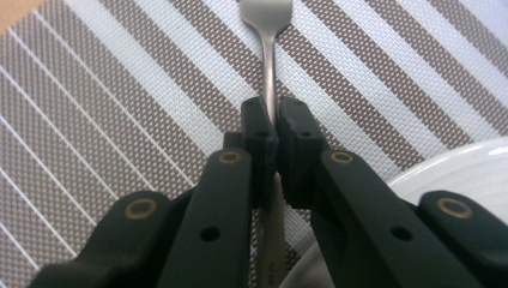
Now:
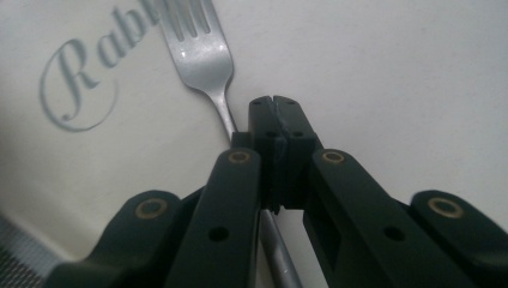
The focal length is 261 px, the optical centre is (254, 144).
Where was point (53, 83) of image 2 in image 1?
out of view
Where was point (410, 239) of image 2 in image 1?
on the gripper
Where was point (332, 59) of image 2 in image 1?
out of view
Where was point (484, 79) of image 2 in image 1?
out of view
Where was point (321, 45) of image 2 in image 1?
out of view
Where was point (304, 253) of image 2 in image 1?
out of view
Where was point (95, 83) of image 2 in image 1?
out of view
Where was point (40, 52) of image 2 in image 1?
out of view
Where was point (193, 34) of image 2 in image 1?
out of view
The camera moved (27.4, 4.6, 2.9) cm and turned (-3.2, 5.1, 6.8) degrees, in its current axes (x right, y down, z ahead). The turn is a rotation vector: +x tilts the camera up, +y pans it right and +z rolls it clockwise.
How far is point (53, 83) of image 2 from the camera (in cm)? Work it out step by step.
In image 1: out of view, so can't triangulate
Estimated depth ≈ 10.4 cm
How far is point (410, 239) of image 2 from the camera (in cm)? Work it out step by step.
In image 1: it moves with the camera, so can't triangulate
Estimated depth ≈ 5.2 cm
